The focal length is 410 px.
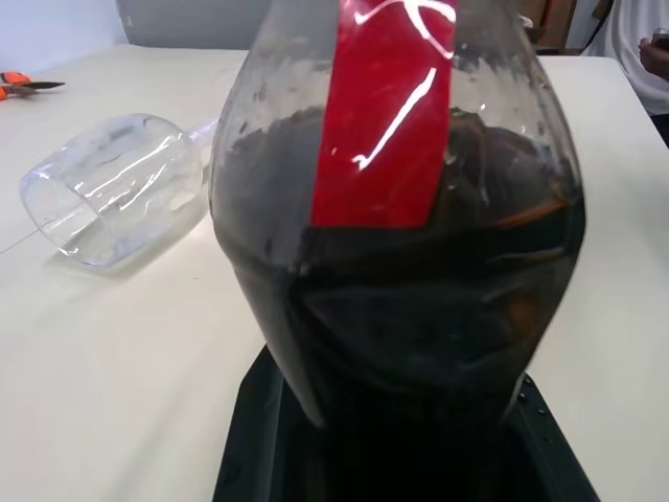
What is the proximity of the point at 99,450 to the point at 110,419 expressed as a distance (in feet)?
0.040

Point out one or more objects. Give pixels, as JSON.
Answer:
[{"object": "drink", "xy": [418, 313]}, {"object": "wine glass", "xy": [112, 187]}]

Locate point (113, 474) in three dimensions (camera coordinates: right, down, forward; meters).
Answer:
(-0.078, 0.078, 0.144)

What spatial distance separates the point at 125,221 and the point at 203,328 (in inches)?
3.01

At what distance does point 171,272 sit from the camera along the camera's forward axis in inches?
9.12

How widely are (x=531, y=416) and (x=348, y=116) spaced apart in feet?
0.228

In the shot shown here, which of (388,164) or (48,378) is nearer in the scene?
(388,164)

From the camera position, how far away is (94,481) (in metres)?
0.142

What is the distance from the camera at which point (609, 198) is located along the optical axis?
0.262 m

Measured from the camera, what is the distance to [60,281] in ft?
0.751

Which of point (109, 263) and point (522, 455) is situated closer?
point (522, 455)

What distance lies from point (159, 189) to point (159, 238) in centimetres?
3.6

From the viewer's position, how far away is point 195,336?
0.632ft

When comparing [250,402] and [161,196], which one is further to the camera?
[161,196]

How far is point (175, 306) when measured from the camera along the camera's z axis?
20.9 centimetres

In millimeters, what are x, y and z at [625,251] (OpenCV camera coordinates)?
(158, -1, 221)

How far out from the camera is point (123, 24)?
0.738 m

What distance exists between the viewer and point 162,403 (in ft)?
0.540
